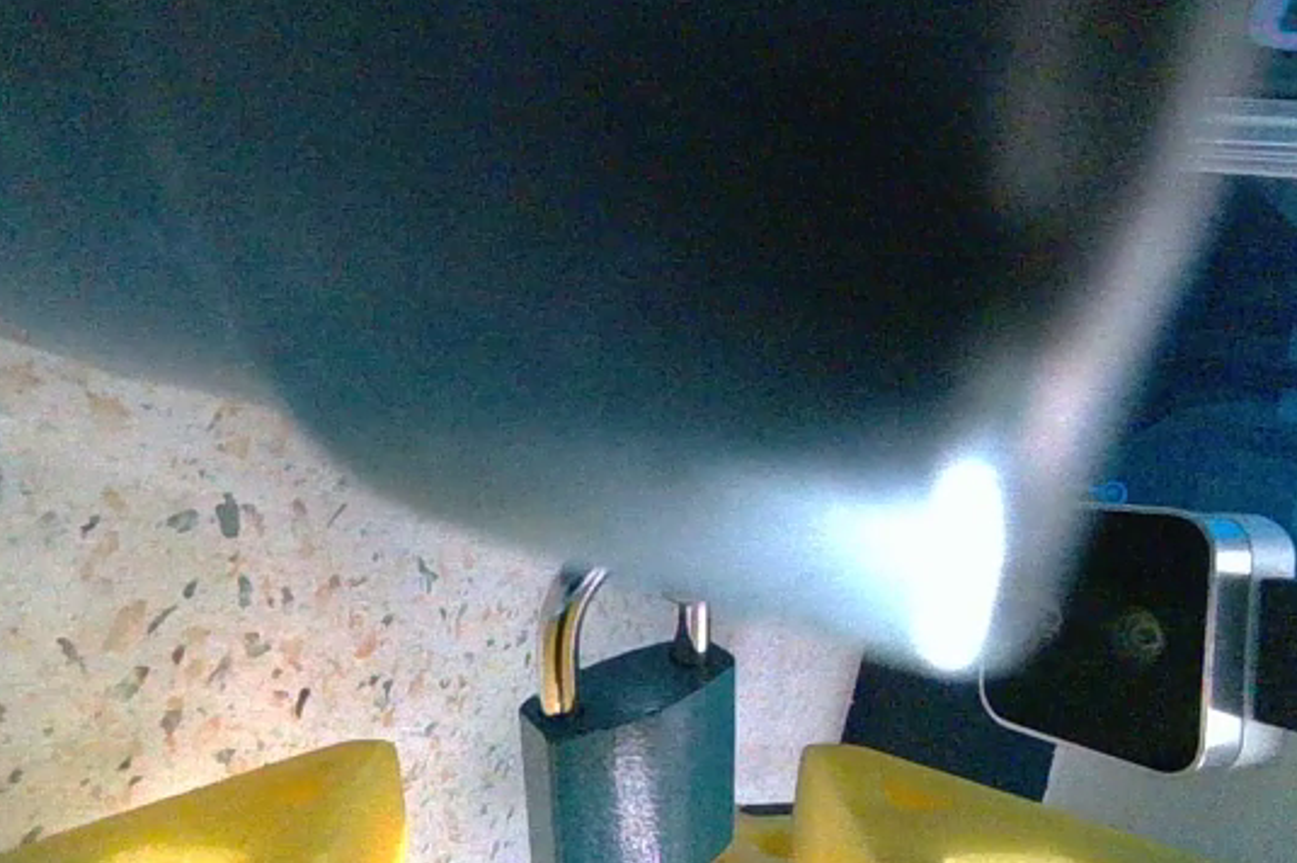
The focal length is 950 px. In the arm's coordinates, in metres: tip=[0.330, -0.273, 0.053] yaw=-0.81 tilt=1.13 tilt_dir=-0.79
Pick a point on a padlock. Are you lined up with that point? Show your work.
Padlock: at (631, 774)
Spot straight below the gripper: (561, 778)
Offset right in the image ≈ 0.006 m
Offset up in the image ≈ -0.003 m
Image right, in the arm's axes = (cos(yaw), sin(yaw)) = (cos(-0.81), sin(-0.81)) = (0.689, -0.724)
Image up, in the arm's axes = (-sin(yaw), cos(yaw)) = (0.724, 0.689)
Move = offset right · image right + offset up · image up = 0.006 · (0.689, -0.724) + (-0.003) · (0.724, 0.689) = (0.002, -0.006) m
Target = tip + move = (0.330, -0.273) + (0.002, -0.006) = (0.332, -0.279) m
Length of the move = √(0.002² + (-0.006)²) = 0.006 m
Lined up (within 0.02 m)? 0.006 < 0.02, so yes
